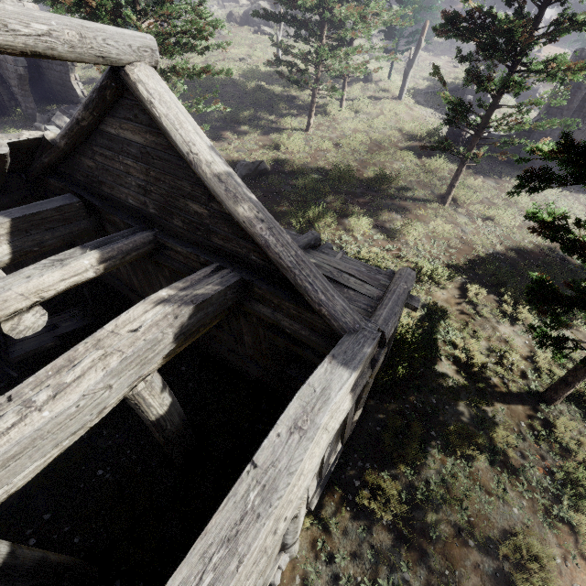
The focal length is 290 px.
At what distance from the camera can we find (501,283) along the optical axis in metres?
11.3

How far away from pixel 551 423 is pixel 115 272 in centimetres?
1248

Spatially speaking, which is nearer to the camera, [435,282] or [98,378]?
[98,378]

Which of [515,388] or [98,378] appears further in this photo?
[515,388]

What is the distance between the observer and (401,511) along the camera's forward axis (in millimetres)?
5938

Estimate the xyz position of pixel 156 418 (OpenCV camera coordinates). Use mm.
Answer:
(-2150, 1977, 4602)

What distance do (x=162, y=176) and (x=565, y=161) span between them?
6.79m

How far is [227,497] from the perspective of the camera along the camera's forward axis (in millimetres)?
2430

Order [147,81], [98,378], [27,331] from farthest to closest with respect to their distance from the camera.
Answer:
[27,331] → [147,81] → [98,378]

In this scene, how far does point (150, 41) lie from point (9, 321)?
14.8 ft

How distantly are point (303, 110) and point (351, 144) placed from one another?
666 cm

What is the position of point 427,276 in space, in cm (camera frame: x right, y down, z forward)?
(509, -61, 1112)

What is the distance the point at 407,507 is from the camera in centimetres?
599

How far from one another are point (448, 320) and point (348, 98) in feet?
76.2

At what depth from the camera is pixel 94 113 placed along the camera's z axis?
4863mm

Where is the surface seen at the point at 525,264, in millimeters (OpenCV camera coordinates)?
(9723, -1208, 12273)

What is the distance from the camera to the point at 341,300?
4105mm

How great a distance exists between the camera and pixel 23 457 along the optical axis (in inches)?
109

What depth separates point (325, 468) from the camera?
4.78 metres

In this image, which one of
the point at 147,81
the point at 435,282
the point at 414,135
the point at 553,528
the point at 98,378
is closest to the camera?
the point at 98,378

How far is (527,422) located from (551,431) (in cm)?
56

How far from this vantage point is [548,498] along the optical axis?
6.42m

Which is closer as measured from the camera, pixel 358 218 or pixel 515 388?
pixel 515 388
